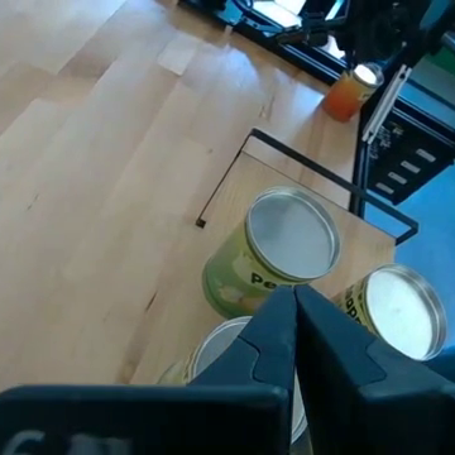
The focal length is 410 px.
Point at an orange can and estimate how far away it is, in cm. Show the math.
Pixel: (360, 81)
Edge pixels: (330, 115), (374, 65)
Span in pixels = √((374 − 330)² + (115 − 65)²) = 67 px
Actual span ≈ 11.2 cm
Distance from the camera = focal length × actual span / span in pixels = 410 × 11.2 / 67 = 68.5 cm
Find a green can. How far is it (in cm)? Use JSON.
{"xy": [281, 247], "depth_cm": 26.2}
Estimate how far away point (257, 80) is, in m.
0.73
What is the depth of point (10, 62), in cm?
53.4
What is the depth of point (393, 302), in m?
0.27
